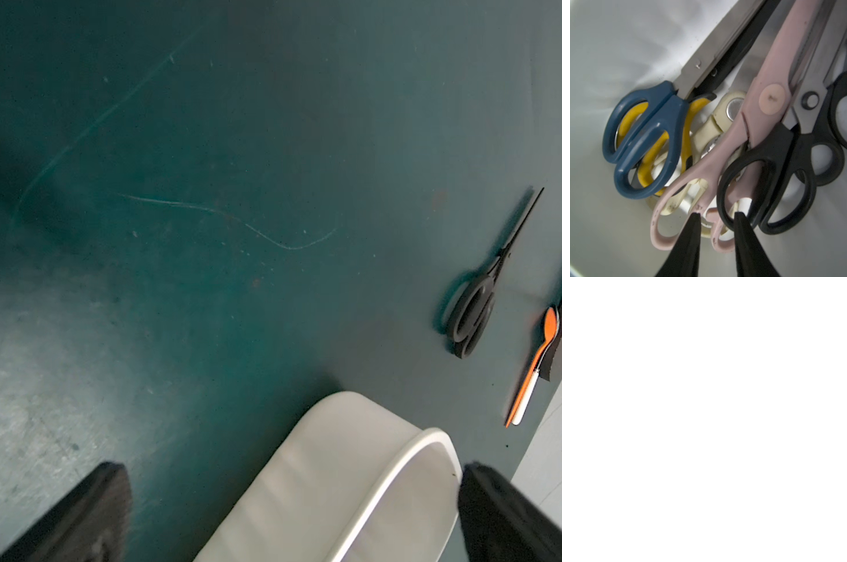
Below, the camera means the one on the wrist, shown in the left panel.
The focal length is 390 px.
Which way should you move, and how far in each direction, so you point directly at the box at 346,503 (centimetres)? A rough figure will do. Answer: right 2, down 7
